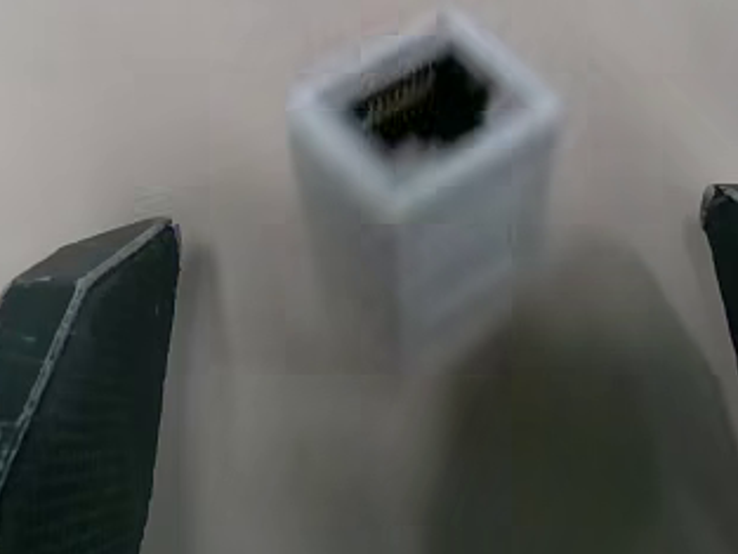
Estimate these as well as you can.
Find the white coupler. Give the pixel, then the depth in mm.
<425, 154>, 91 millimeters
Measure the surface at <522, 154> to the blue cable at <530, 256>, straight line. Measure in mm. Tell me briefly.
I can't spot any blue cable.
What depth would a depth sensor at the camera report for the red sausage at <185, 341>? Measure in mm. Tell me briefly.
I can't answer that: there isn't a red sausage in the photo.
